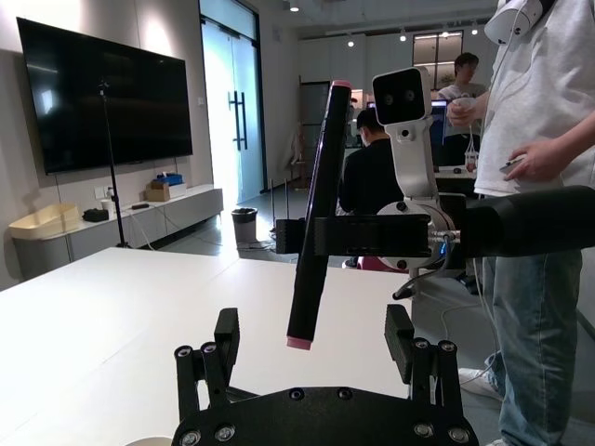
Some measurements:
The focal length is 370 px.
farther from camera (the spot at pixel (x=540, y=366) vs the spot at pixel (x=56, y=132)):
spot at pixel (x=56, y=132)
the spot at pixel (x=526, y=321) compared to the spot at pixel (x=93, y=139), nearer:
spot at pixel (x=526, y=321)
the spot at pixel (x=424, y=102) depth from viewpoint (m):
0.313
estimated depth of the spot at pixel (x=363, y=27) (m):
6.013
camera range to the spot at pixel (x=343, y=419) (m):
0.138
